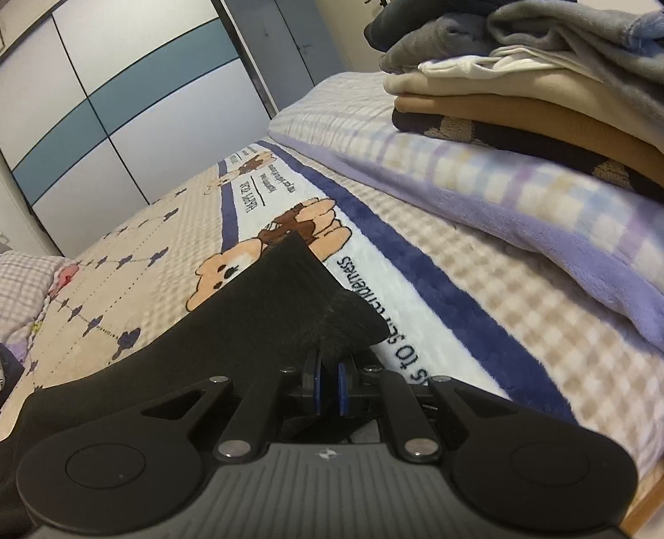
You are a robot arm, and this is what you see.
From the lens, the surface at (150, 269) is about 56.7 cm away.
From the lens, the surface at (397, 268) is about 28.0 cm away.
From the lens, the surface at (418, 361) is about 20.1 cm away.
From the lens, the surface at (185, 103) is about 144.3 cm away.
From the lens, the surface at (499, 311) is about 20.1 cm away.
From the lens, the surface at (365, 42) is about 177.1 cm away.
